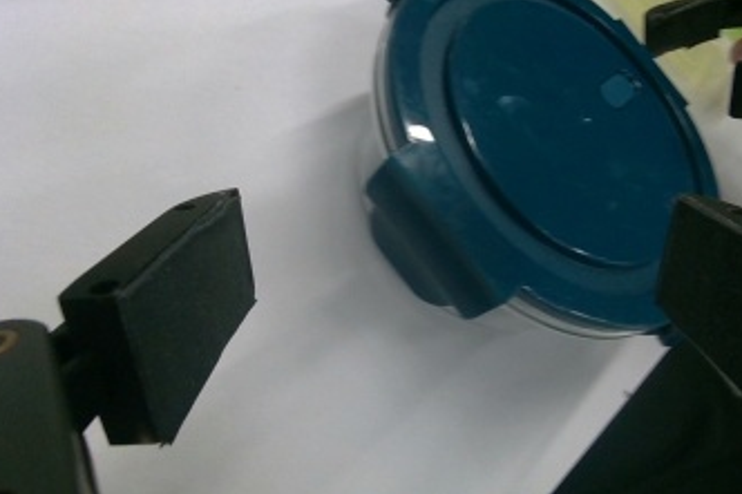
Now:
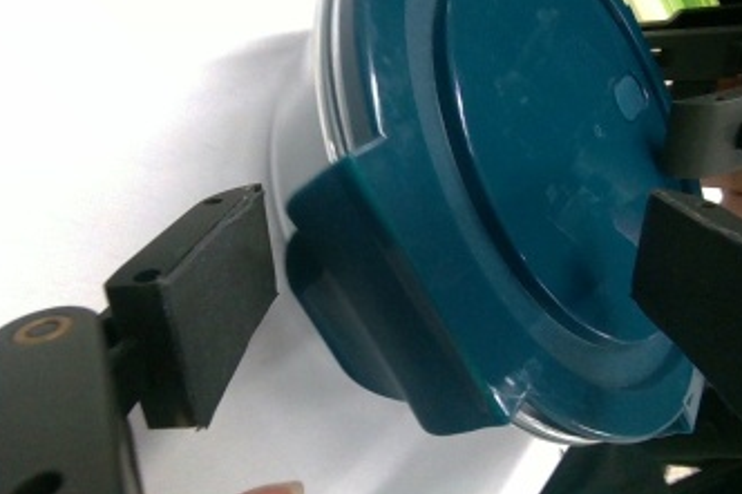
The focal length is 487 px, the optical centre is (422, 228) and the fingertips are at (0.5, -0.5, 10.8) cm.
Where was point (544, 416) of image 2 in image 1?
[544, 305]
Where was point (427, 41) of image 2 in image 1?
[439, 84]
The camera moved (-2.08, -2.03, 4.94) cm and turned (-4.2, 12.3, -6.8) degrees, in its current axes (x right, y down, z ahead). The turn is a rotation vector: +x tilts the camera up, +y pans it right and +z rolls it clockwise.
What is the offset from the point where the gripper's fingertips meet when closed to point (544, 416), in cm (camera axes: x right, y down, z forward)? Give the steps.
In image 1: (544, 305)
Lens distortion: small
Corrected for the turn = (544, 305) rotated by (4.2, -12.3, 6.8) degrees = (429, 274)
Disparity in y = 274 - 416 = -142 px
Pixels from centre = 274 - 228 = 46 px
Depth = (focal length * move down - pixels from centre * move ahead) / disparity = (487 * (-2.03) - 46 * 4.94) / (-142) = (-988.61 - 227.24) / (-142) = -1215.85 / (-142) = 8.6 cm
Right of the camera = (x - centre x) * depth / focal length = (544 - 422) * 8.6 / 487 = 2.2 cm
Down from the camera = (y - centre y) * depth / focal length = (416 - 228) * 8.6 / 487 = 3.3 cm
From the fingertips = (right, down, depth) - fingertips = (2.2, 3.3, 8.6) - (0.5, -0.5, 10.8) = (1.7, 3.8, -2.2) cm
Would closing now pinch that exact spot? no
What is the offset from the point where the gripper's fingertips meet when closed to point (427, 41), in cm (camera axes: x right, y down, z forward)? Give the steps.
In image 1: (439, 84)
Lens distortion: small
Corrected for the turn = (439, 84) rotated by (4.2, -12.3, 6.8) degrees = (353, 39)
Disparity in x = 353 - 427 = -74 px
Pixels from centre = 353 - 422 = -69 px
Depth = (focal length * move right - pixels from centre * move ahead) / disparity = (487 * (-2.08) - (-69) * 4.94) / (-74) = (-1012.96 - (-340.86)) / (-74) = -672.1 / (-74) = 9.1 cm
Right of the camera = (x - centre x) * depth / focal length = (427 - 422) * 9.1 / 487 = 0.1 cm
Down from the camera = (y - centre y) * depth / focal length = (41 - 228) * 9.1 / 487 = -3.5 cm
From the fingertips = (right, down, depth) - fingertips = (0.1, -3.5, 9.1) - (0.5, -0.5, 10.8) = (-0.4, -3.0, -1.7) cm
Would closing now pinch that exact spot? no
